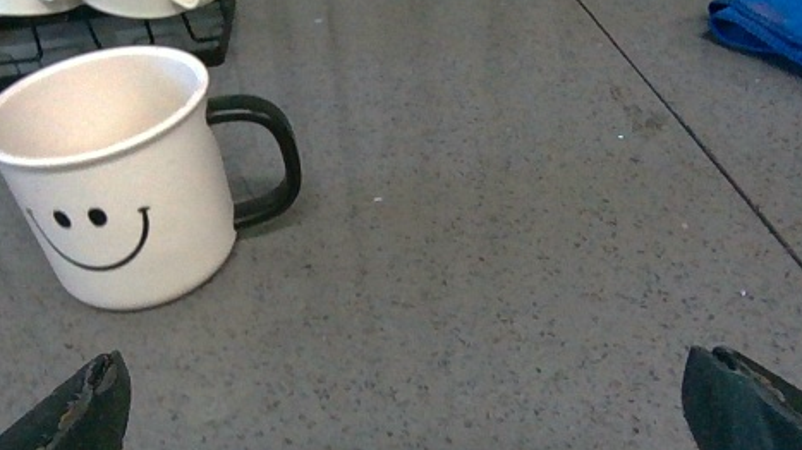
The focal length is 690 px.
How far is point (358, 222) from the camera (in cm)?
33.3
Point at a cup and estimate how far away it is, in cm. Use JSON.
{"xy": [109, 169], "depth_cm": 25.0}
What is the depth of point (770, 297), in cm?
26.9
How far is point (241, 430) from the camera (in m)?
0.25
